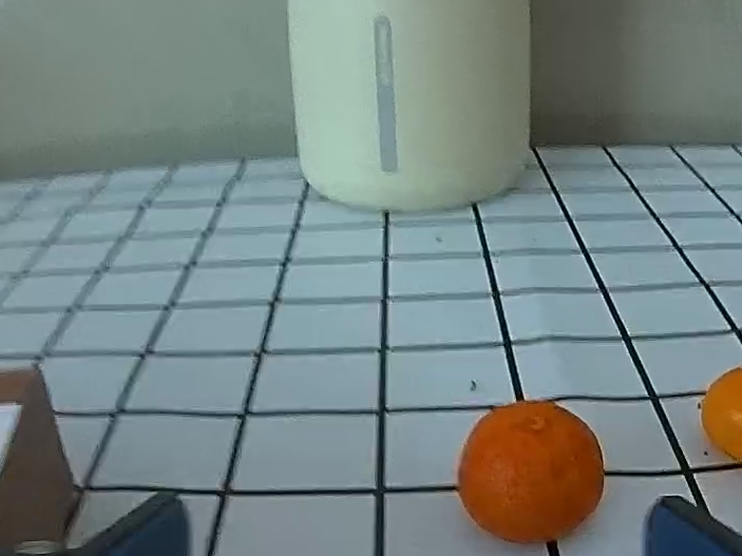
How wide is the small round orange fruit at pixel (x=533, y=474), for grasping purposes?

0.039m or so.

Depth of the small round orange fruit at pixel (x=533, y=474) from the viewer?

I'd estimate 0.193m.

